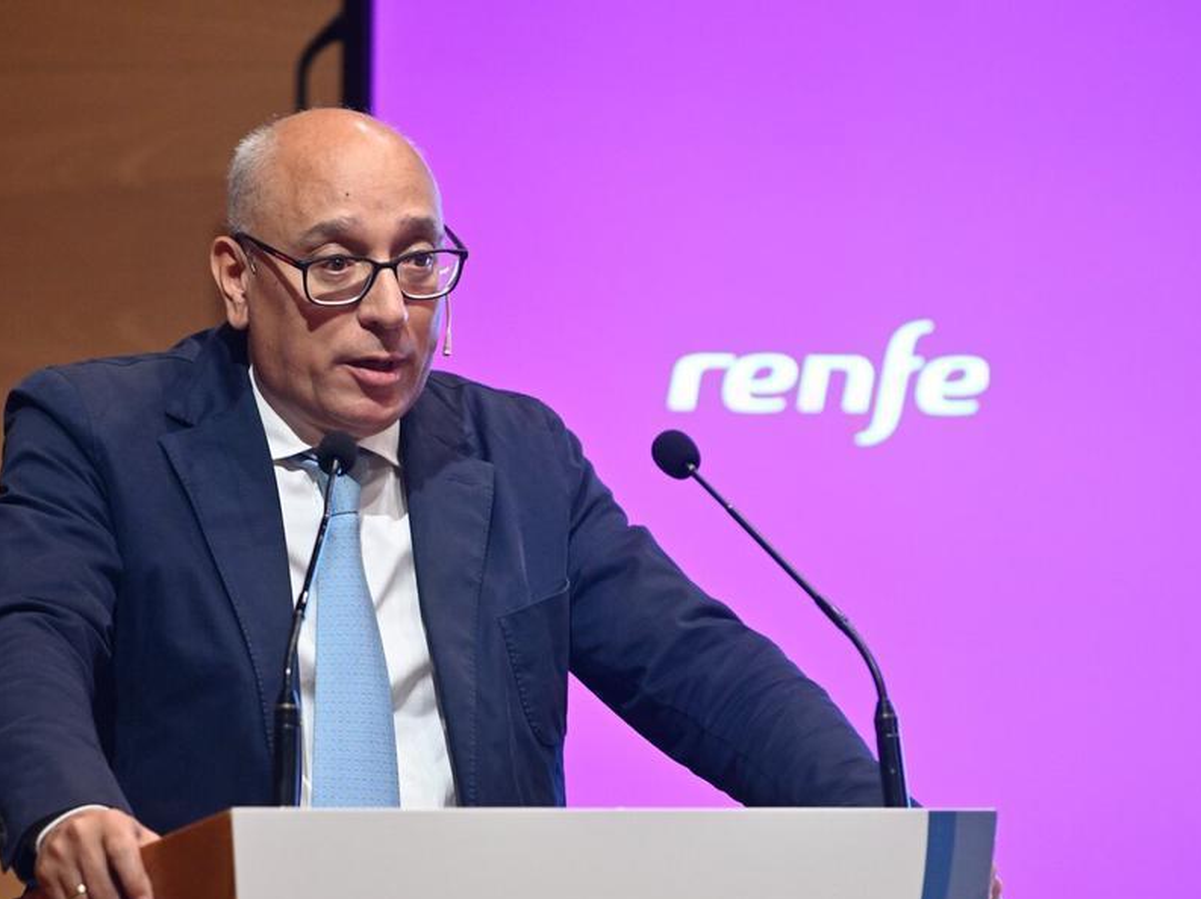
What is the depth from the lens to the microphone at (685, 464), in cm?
486.4
